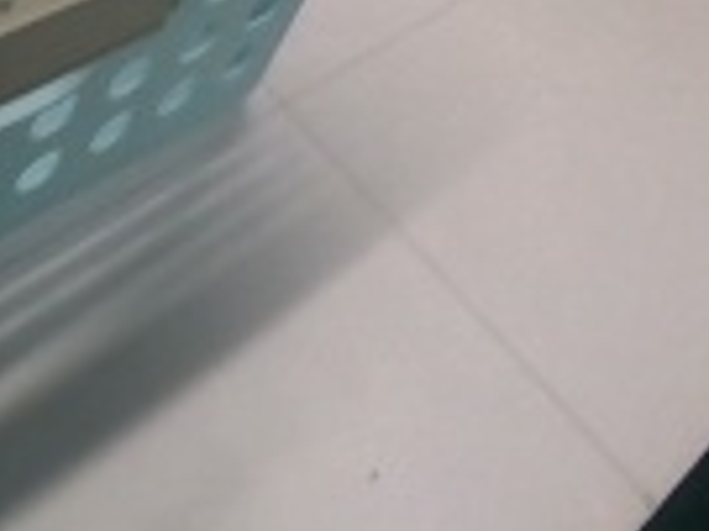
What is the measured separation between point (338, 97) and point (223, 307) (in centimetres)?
5.8

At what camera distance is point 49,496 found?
17.8 cm

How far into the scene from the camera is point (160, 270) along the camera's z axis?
0.665 ft

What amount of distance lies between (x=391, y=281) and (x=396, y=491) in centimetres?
4.1

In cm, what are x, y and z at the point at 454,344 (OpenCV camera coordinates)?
(1.9, 1.5, 21.7)

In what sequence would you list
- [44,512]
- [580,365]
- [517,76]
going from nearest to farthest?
[44,512], [580,365], [517,76]

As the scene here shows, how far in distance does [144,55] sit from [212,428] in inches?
2.48

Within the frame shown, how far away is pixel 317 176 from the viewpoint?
225 mm

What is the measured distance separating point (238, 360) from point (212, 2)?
6.3cm

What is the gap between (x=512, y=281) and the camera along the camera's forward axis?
0.229 m

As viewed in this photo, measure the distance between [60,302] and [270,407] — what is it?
0.040 metres

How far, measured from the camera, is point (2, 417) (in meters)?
0.181

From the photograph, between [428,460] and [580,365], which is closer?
[428,460]

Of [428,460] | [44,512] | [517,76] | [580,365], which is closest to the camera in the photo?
[44,512]

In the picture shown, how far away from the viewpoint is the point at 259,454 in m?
0.193

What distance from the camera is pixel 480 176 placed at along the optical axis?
0.240 m

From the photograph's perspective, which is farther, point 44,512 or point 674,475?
point 674,475

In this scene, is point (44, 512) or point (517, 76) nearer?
point (44, 512)

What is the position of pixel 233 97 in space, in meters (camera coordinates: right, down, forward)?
(-0.023, -0.032, 0.216)

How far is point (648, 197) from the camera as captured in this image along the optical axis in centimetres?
25.4

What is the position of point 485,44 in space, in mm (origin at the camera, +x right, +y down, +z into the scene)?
(30, -51, 260)

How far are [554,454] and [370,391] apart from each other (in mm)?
37

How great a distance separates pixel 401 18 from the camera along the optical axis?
255 millimetres
